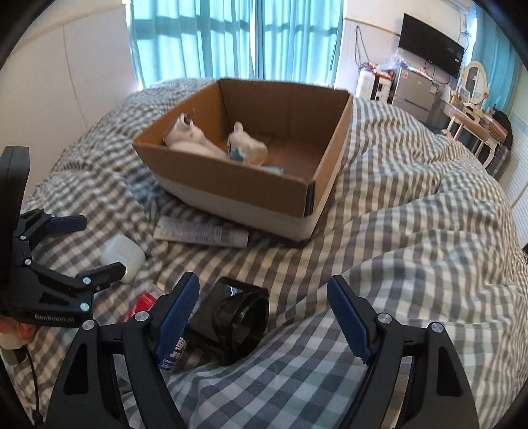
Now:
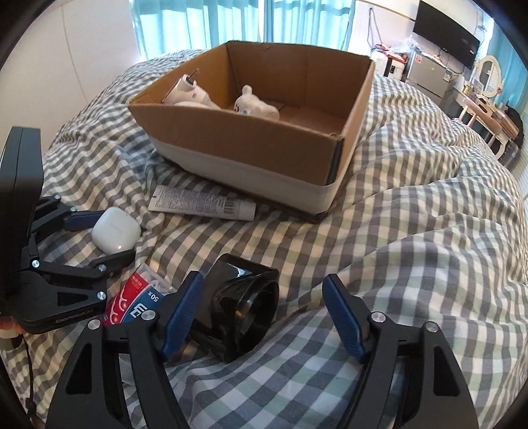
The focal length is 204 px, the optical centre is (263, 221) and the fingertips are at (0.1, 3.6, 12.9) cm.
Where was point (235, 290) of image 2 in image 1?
[231, 305]
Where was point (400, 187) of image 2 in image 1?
[377, 211]
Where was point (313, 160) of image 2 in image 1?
[291, 199]
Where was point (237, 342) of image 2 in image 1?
[234, 348]
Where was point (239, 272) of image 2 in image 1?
[233, 291]
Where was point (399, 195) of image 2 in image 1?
[375, 218]
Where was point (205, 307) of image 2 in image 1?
[208, 322]
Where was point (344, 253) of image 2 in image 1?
[324, 273]
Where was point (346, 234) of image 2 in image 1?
[326, 256]
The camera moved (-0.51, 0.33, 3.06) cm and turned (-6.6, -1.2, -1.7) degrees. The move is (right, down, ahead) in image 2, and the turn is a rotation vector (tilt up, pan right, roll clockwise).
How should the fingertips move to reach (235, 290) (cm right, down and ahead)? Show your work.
Match in image 1: (231, 305)
Lens distortion: too large to triangulate
Depth by eye ~ 12.3 cm
Right of the camera ~ -1.8 cm
Down from the camera ~ 4.4 cm
From the fingertips = (right, down, depth) - fingertips = (-1.8, 4.4, 12.3) - (0.1, 3.6, 12.9) = (-1.9, 0.8, -0.6) cm
Between the fingers? yes
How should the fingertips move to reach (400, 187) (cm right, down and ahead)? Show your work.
Match in image 1: (377, 211)
Lens distortion: too large to triangulate
Depth by eye ~ 18.1 cm
Right of the camera ~ 14.7 cm
Down from the camera ~ -3.6 cm
From the fingertips = (right, down, depth) - fingertips = (14.7, -3.6, 18.1) - (0.1, 3.6, 12.9) = (14.6, -7.2, 5.2) cm
Between the fingers? no
